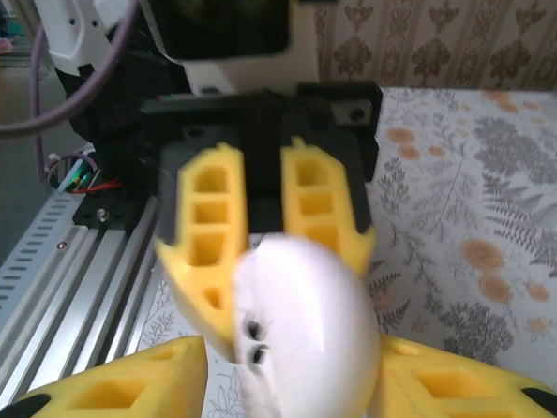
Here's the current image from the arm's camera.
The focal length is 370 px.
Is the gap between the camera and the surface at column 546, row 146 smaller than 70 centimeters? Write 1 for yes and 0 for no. 1
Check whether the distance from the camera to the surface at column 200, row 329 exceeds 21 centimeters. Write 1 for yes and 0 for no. 0
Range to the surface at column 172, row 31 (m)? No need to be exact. 0.11 meters
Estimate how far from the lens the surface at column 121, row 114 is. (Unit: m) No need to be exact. 0.38 meters
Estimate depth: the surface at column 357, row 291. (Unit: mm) 80 millimeters
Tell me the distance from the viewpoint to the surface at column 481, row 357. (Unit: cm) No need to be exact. 30 centimeters
